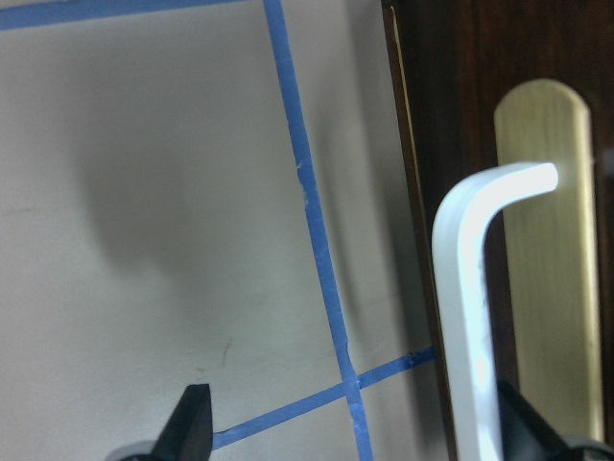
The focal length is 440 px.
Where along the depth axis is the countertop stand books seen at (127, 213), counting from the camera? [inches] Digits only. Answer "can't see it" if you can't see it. can't see it
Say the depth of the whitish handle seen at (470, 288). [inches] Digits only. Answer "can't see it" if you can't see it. 5.5
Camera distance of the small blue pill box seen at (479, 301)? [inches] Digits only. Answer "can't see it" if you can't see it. can't see it
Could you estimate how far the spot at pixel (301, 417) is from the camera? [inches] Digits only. 11.2
